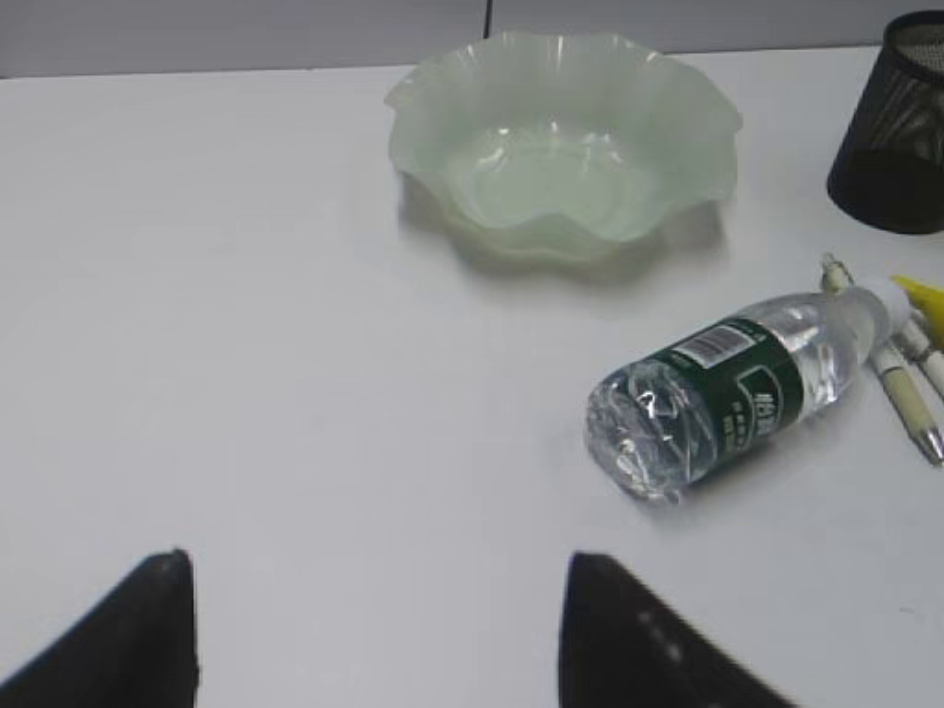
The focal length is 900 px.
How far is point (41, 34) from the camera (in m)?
0.684
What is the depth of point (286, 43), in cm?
69.5
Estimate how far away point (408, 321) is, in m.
0.510
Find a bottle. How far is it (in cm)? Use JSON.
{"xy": [723, 391], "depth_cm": 39.4}
